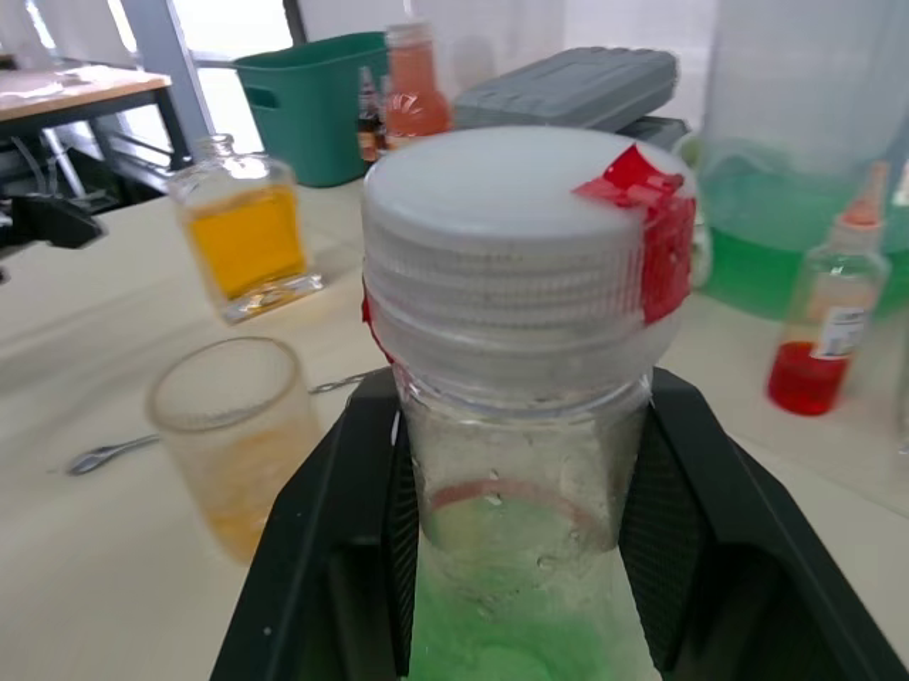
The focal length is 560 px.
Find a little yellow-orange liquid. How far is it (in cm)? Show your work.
Location: (245, 234)
Edge pixels: (202, 258), (298, 225)
Apparent size = √((298 - 202)² + (258 - 225)²) = 102 px
Physical size ≈ 7.9 cm
Distance = focal length × physical size / apparent size = 560 × 7.9 / 102 = 43.4 cm
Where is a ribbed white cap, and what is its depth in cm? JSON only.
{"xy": [503, 277], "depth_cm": 5.5}
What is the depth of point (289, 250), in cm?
46.6
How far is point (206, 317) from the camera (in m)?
0.478
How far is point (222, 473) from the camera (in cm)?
23.6
